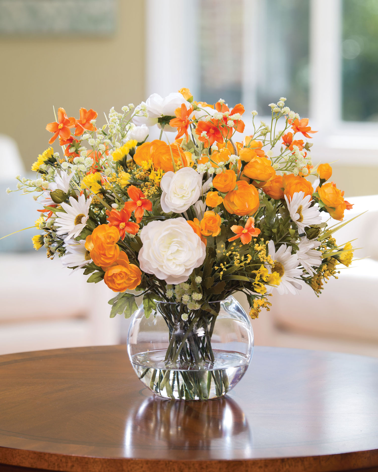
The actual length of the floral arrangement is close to forty-eight centimetres.
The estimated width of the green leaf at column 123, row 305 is four centimetres.
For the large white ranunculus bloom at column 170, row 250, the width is nine centimetres.
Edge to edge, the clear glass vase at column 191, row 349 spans nineteen centimetres.
